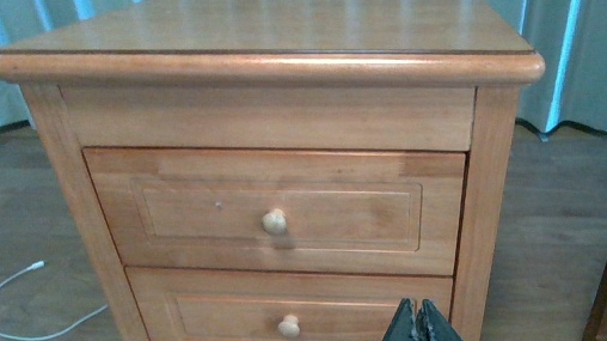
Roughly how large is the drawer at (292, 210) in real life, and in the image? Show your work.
Physical span ≈ 36.8 cm
Edge pixels: (102, 206), (458, 214)
Apparent span = √((458 - 102)² + (214 - 206)²) = 356 px
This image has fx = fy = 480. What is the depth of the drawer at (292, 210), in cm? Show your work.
Depth = focal length · physical span / apparent span = 480 · 36.8 / 356 = 49.6 cm
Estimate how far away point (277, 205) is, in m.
0.48
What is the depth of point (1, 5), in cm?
131.0
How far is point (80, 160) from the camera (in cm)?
46.6
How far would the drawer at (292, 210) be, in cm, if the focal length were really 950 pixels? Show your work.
Depth = focal length · physical span / apparent span = 950 · 36.8 / 356 = 98.2 cm
